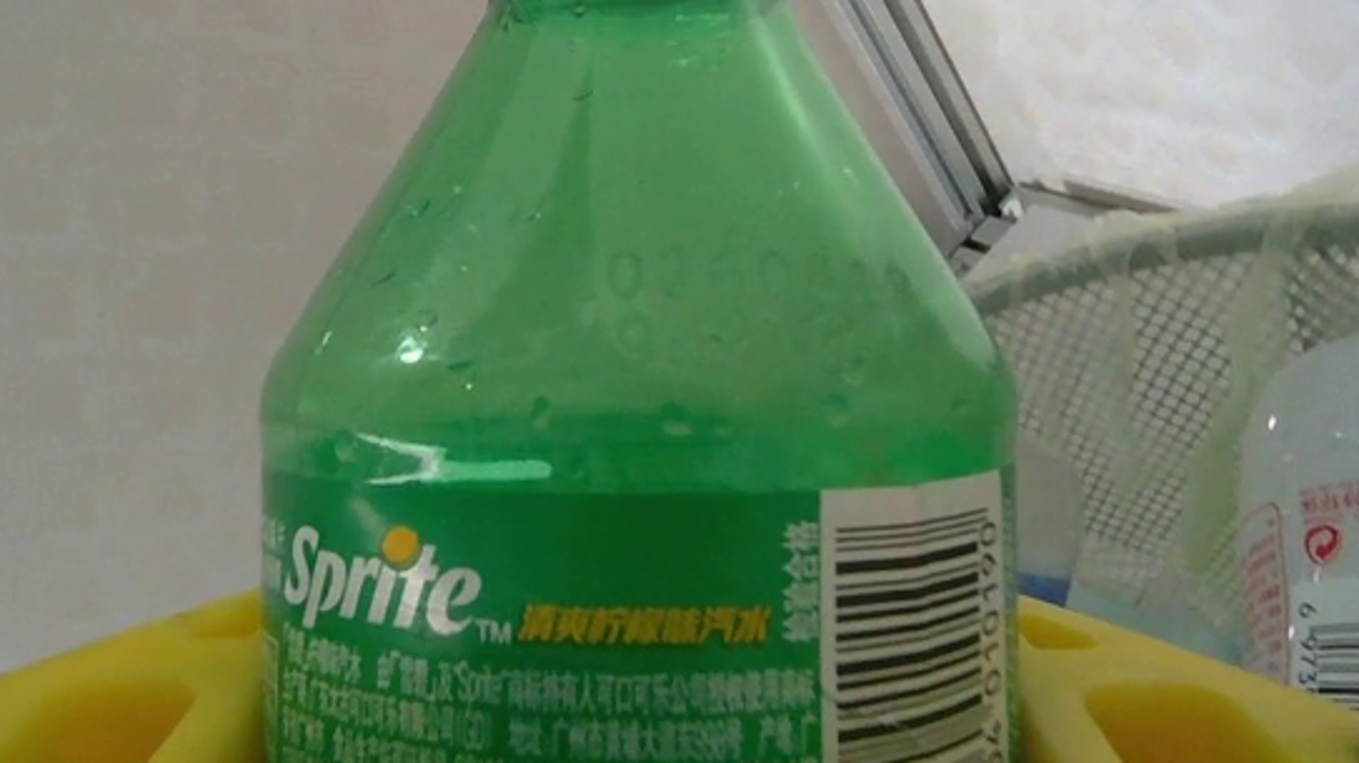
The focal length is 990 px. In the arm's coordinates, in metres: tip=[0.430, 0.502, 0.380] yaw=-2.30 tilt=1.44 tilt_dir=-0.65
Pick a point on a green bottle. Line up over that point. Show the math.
Green bottle: at (639, 401)
Where the gripper would land: (643, 638)
Offset right in the picture ≈ 0.024 m
Offset up in the picture ≈ -0.016 m (measured in the arm's xy plane; from this camera angle, the point appears above the landing spot)
Picture right, in the arm's axes = (cos(yaw), sin(yaw)) = (cos(-2.30), sin(-2.30)) = (-0.666, -0.746)
Picture up, in the arm's axes = (-sin(yaw), cos(yaw)) = (0.746, -0.666)
Move = offset right × picture right + offset up × picture up = 0.024 × (-0.666, -0.746) + (-0.016) × (0.746, -0.666) = (-0.028, -0.007) m
New position = tip + move = (0.430, 0.502) + (-0.028, -0.007) = (0.402, 0.495) m
Distance to move = √((-0.028)² + (-0.007)²) = 0.029 m
Lined up before moving (within 0.02 m)? 0.029 ≥ 0.02, so no
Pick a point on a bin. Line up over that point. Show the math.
Bin: at (1165, 351)
Where the gripper would land: (643, 638)
Offset right in the picture ≈ 0.065 m
Offset up in the picture ≈ 0.096 m
Picture right, in the arm's axes = (cos(yaw), sin(yaw)) = (cos(-2.30), sin(-2.30)) = (-0.666, -0.746)
Picture up, in the arm's axes = (-sin(yaw), cos(yaw)) = (0.746, -0.666)
Move = offset right × picture right + offset up × picture up = 0.065 × (-0.666, -0.746) + 0.096 × (0.746, -0.666) = (0.028, -0.112) m
New position = tip + move = (0.430, 0.502) + (0.028, -0.112) = (0.458, 0.390) m
Distance to move = √(0.028² + (-0.112)²) = 0.115 m
Lined up before moving (within 0.02 m)? 0.115 ≥ 0.02, so no
